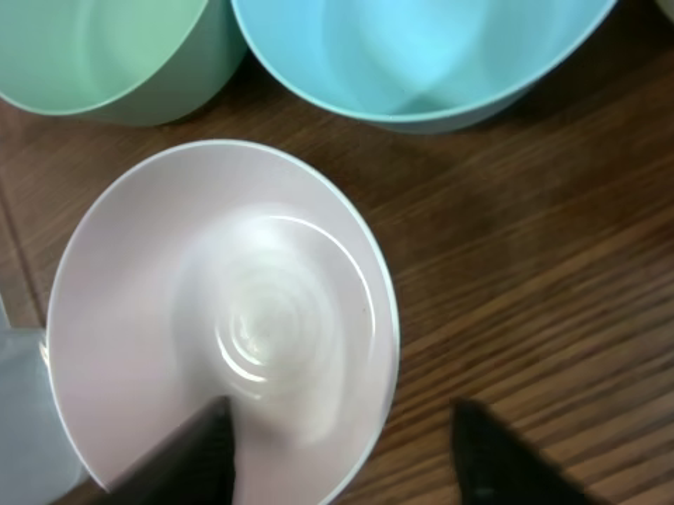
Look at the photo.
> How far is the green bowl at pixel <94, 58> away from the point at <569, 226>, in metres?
0.217 metres
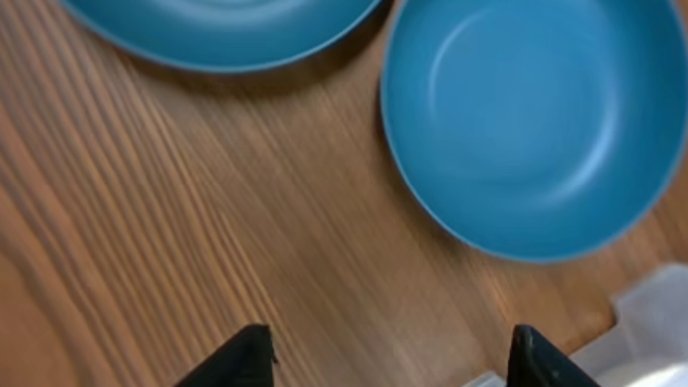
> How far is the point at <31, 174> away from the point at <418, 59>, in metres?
0.230 metres
